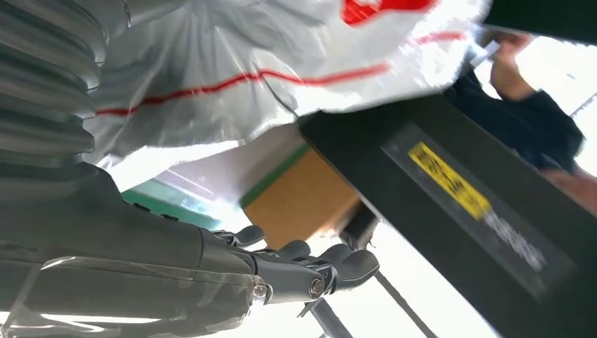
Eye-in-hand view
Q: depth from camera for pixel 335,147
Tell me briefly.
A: Around 36.8 centimeters.
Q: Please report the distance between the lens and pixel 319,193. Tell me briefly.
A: Its depth is about 48.6 centimeters.
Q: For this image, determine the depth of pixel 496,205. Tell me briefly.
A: I'd say 31.0 centimeters.
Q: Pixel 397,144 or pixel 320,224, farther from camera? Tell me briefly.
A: Pixel 320,224 sits farther back.
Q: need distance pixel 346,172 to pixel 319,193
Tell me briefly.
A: They're about 13.5 centimeters apart.
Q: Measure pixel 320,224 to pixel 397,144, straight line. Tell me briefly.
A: I'd say 19.3 centimeters.
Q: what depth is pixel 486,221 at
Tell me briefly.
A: Looks like 30.9 centimeters.
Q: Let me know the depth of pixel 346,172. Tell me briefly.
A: I'd estimate 35.7 centimeters.
